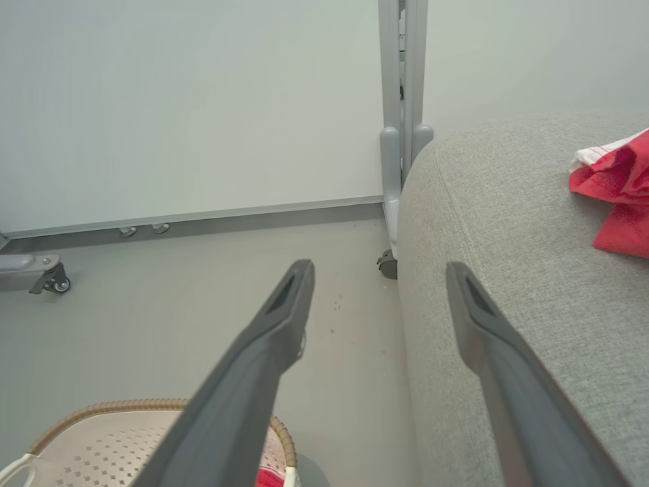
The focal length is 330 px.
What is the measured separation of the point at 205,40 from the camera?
1.883ft

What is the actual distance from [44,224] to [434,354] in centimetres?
96.4

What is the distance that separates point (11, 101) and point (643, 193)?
3.054ft

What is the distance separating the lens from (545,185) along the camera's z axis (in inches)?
9.75

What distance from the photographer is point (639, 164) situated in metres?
0.146

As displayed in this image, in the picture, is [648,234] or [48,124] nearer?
[648,234]

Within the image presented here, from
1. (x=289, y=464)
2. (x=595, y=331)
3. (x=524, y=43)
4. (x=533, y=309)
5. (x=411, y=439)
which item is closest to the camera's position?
(x=595, y=331)

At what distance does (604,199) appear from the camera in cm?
18.7

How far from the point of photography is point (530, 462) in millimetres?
51

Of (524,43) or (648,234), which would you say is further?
(524,43)

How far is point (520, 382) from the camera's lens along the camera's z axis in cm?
6.3

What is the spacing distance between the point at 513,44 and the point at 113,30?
2.211 feet

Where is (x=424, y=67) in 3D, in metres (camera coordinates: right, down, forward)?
(0.178, -0.315, 0.573)

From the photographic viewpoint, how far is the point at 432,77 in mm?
583

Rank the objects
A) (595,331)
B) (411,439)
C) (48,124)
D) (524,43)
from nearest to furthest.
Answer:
(595,331), (411,439), (524,43), (48,124)

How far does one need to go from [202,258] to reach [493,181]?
26.87 inches

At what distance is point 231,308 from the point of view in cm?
67.6

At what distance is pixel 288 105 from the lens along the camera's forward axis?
636 millimetres

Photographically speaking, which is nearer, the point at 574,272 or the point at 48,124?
the point at 574,272

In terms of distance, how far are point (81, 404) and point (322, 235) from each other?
1.729 feet

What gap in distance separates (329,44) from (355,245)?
0.397 metres

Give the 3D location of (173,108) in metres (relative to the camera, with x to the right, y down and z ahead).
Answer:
(-0.280, -0.252, 0.651)

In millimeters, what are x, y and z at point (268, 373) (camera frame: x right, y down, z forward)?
(-13, 30, 79)
